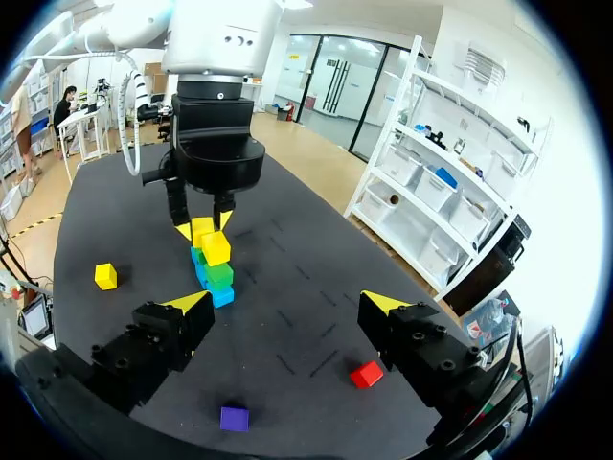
What's the distance from my viewpoint to the surface at x=299, y=145, in m? Answer: Depth: 2.95 metres.
In this image, which is closer: the surface at x=319, y=268 or the surface at x=166, y=149? Answer: The surface at x=319, y=268 is closer to the camera.
What depth does the camera see the surface at x=296, y=126 at, in m? Answer: About 3.73 metres.
